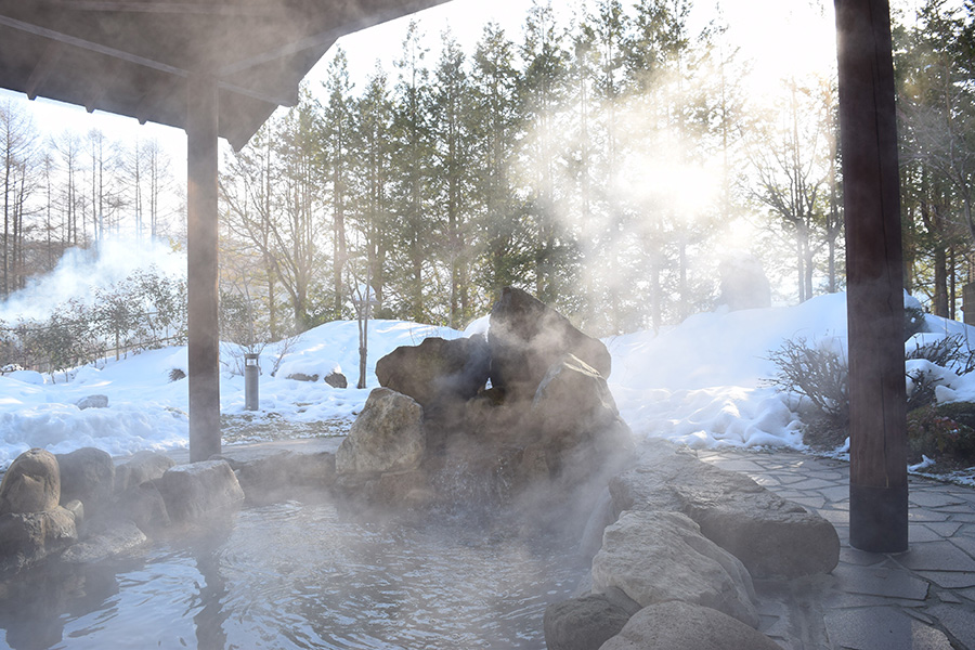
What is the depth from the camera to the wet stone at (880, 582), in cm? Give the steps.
Edge pixels: (832, 575), (928, 586)
Real span across the line of sight: about 39.9 cm
Span in the image = sqrt((928 - 832)^2 + (586 - 575)^2) = 97 px
Focal length: about 550 px
Distance from the camera = focal length * real span / span in the image = 550 * 39.9 / 97 = 226.2 cm
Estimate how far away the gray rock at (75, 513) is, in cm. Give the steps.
Edge pixels: (68, 501), (83, 522)
Real span across the line of sight: about 16.5 cm
Span in the image = sqrt((83 - 68)^2 + (522 - 501)^2) = 26 px
Distance from the camera = focal length * real span / span in the image = 550 * 16.5 / 26 = 349.0 cm
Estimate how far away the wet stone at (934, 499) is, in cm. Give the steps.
Edge pixels: (909, 496), (966, 502)
Real span across the line of sight: about 36.1 cm
Span in the image = sqrt((966 - 909)^2 + (502 - 496)^2) = 57 px
Distance from the camera = focal length * real span / span in the image = 550 * 36.1 / 57 = 348.3 cm
